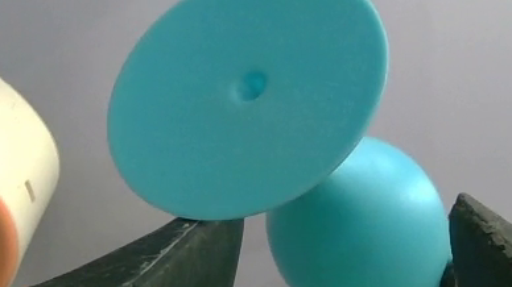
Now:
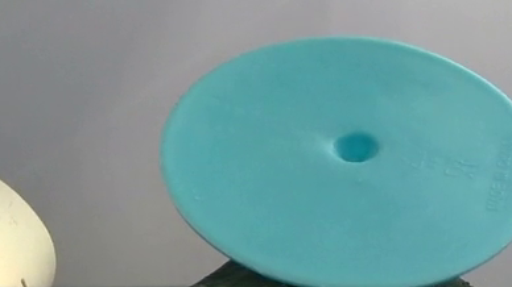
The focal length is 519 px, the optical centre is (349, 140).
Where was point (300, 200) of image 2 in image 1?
moved
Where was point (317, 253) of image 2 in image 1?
moved
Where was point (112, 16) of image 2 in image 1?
out of view
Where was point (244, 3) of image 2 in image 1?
out of view
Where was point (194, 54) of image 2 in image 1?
out of view
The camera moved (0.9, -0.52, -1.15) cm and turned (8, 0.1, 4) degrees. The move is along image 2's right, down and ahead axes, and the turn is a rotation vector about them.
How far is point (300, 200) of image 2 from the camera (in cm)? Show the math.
Match in image 1: it moved, so can't triangulate
Estimated depth ~ 9.0 cm
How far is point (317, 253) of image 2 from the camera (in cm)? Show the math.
Match in image 1: it moved, so can't triangulate
Estimated depth ~ 8.1 cm
